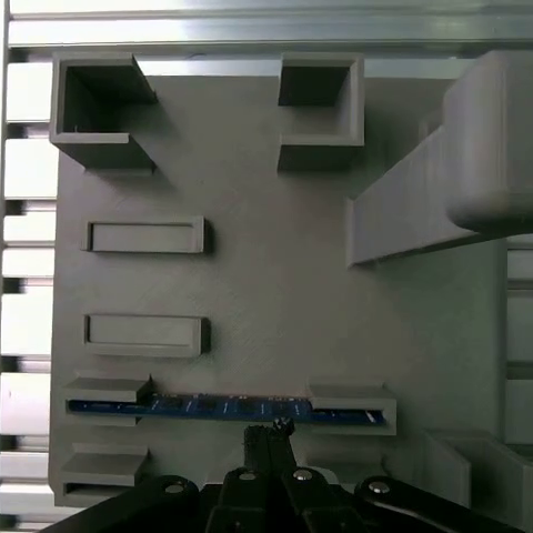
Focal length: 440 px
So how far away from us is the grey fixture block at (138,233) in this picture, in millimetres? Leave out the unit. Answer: 203
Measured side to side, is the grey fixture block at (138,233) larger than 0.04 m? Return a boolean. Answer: false
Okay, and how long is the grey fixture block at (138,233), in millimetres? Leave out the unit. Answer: 55
